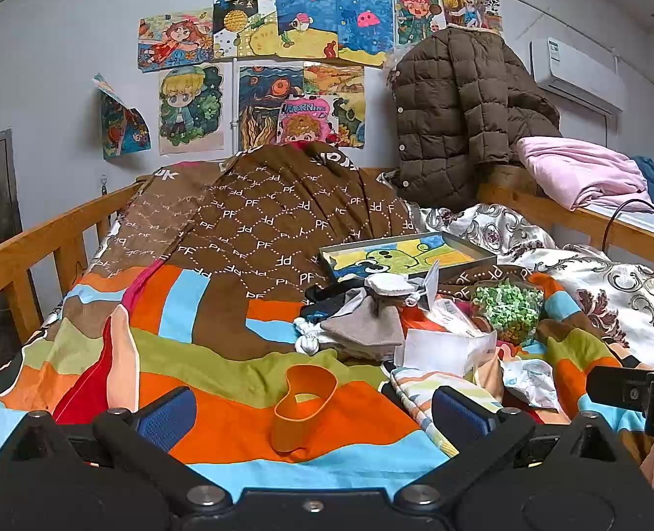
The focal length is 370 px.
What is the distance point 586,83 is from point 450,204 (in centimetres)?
138.8

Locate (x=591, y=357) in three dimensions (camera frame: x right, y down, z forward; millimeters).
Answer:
(378, 118, 410)

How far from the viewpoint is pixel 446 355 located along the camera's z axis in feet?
1.423

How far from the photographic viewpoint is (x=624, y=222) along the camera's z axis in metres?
0.596

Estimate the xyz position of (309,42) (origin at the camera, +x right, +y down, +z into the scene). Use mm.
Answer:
(-61, -926, 1313)

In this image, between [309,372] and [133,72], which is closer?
[309,372]

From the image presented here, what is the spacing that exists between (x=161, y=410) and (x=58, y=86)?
1685 millimetres

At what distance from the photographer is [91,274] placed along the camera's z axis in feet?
1.762

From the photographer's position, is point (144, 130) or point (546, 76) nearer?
point (144, 130)

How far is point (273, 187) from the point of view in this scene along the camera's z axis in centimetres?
101.1

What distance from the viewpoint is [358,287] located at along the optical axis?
1.807 feet

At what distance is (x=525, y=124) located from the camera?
1.039 meters

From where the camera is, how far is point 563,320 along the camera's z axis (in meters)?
0.513

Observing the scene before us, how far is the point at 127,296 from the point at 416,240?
73.3 cm

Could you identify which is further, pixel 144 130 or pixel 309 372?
pixel 144 130

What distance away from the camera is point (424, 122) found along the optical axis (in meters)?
1.158

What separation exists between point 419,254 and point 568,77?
154.9 cm

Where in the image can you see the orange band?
(304, 407)
